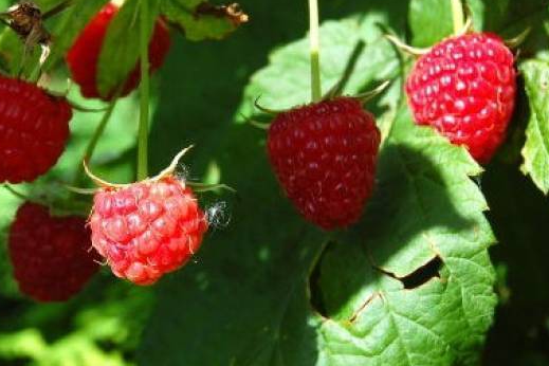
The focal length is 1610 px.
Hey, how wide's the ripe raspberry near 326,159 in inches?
0.7 in
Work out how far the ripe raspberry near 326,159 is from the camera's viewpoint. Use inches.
10.3 in
